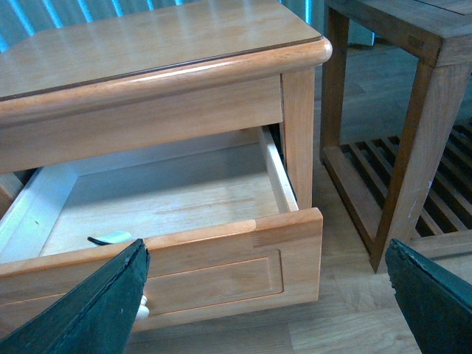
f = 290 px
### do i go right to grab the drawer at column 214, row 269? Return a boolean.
false

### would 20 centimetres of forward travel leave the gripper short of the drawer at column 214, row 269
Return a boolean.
false

